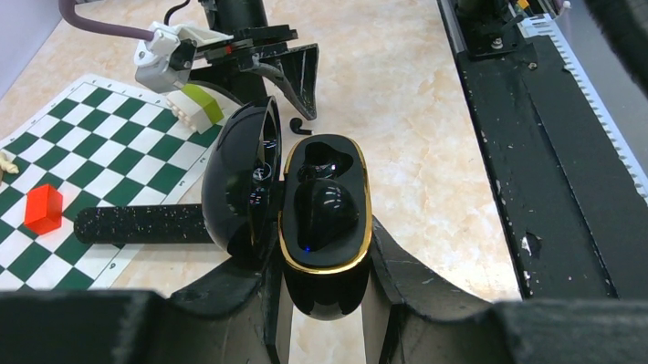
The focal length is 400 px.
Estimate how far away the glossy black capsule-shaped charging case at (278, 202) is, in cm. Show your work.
Real size ≈ 4.2 cm
Edge pixels: (208, 167), (368, 247)
Size in pixels = √((368 - 208)² + (247 - 167)²) = 179 px
Distance from the camera = focal length · real size / size in pixels = 400 · 4.2 / 179 = 9.4 cm
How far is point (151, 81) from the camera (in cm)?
31.6
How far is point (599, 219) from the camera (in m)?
0.337
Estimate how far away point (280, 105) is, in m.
0.505
